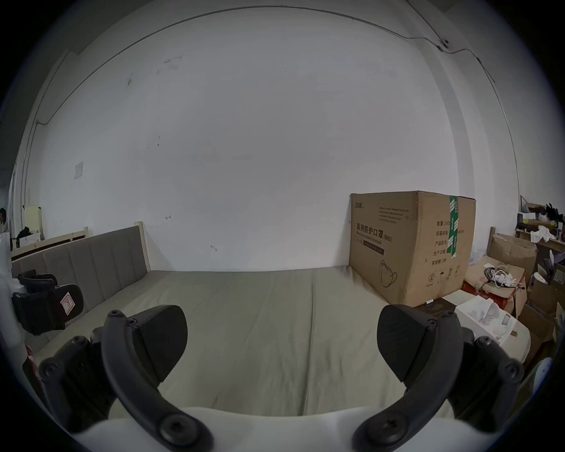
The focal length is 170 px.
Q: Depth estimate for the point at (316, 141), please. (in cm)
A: 102.8 cm.
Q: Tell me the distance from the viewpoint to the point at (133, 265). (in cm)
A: 86.3 cm.
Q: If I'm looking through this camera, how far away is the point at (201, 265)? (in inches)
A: 43.3 in.
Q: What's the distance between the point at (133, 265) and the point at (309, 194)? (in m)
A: 1.311 m.
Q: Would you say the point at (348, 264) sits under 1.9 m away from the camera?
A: Yes.
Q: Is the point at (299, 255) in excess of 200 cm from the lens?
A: No.
